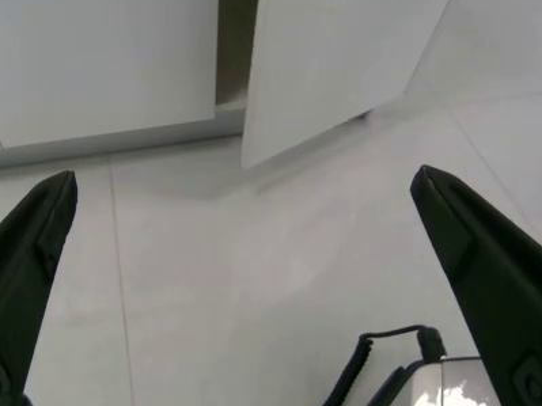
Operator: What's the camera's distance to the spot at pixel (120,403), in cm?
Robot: 61.3 centimetres
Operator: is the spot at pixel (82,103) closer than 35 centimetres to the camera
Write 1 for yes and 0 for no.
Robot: 0
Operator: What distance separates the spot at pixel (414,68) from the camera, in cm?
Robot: 89.2 centimetres
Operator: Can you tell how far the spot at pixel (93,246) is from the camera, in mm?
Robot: 753 millimetres
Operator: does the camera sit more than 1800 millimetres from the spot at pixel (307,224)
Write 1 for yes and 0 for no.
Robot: 0
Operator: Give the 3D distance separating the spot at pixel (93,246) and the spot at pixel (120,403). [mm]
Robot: 272 millimetres
